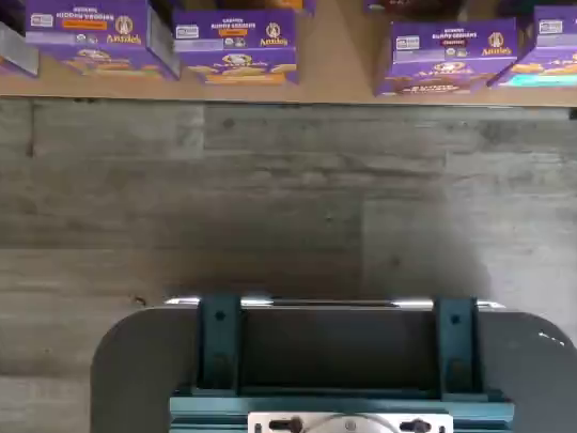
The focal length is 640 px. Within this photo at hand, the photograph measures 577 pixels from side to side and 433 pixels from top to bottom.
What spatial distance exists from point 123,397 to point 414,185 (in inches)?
21.08

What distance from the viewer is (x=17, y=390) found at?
3.309 ft

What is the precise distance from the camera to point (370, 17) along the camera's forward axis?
90.3 cm

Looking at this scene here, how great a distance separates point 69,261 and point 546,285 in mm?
731

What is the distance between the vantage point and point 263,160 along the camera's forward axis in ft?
3.25

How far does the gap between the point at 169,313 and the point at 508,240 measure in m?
0.56

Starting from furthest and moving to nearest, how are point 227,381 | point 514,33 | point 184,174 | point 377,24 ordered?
point 184,174 > point 377,24 > point 514,33 > point 227,381

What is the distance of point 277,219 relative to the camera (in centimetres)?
99.2

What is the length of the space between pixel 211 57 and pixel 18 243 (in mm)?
474

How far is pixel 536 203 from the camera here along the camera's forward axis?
3.200 ft

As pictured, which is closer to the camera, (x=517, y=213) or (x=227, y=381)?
(x=227, y=381)

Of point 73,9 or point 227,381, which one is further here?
point 73,9

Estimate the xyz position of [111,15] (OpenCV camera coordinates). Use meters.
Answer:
(-0.198, -0.224, 0.723)

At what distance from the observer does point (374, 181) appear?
0.98m

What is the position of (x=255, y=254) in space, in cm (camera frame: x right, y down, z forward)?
(-5.0, 6.0, 99.5)

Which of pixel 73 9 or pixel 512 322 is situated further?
pixel 73 9

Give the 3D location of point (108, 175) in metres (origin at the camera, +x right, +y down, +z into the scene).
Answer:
(-0.279, -0.063, 1.001)

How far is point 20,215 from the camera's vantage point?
1.01 meters

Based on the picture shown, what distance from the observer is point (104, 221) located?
1002 mm

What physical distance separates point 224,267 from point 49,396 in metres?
0.34

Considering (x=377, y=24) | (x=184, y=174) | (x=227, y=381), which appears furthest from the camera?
(x=184, y=174)

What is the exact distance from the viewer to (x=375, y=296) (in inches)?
38.97

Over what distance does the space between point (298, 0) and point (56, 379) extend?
671 mm
